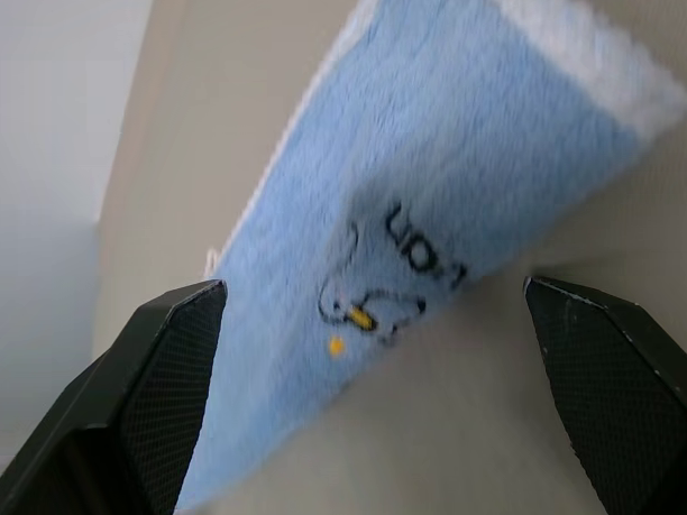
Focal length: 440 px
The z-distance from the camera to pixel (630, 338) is 6.9 centimeters.
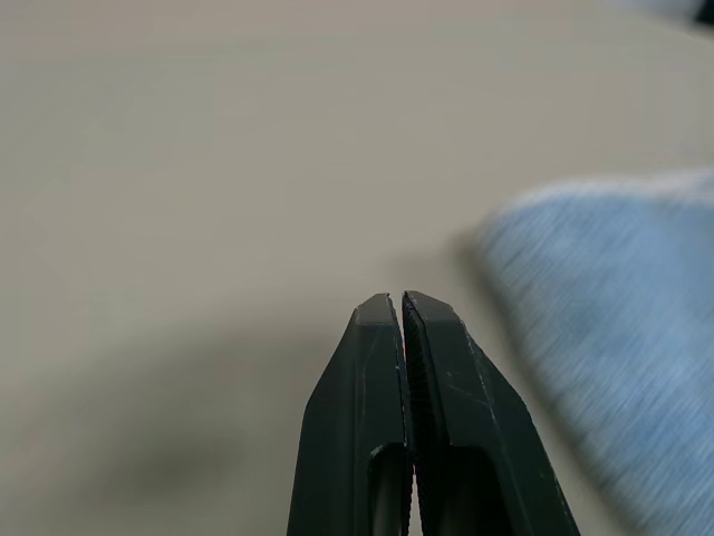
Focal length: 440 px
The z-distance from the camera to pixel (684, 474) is 12.0 centimeters.
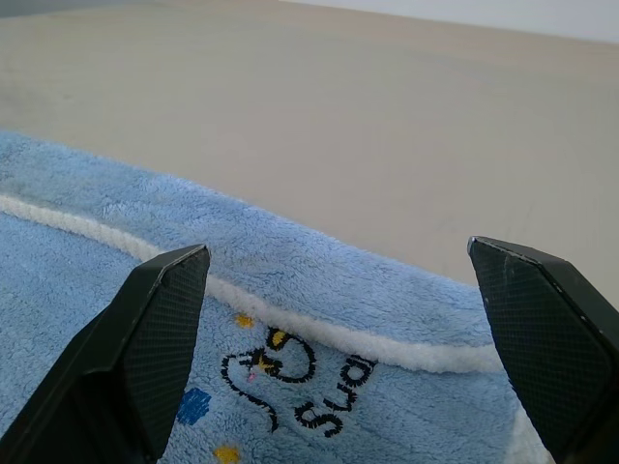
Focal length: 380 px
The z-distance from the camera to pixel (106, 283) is 15.3 centimeters.
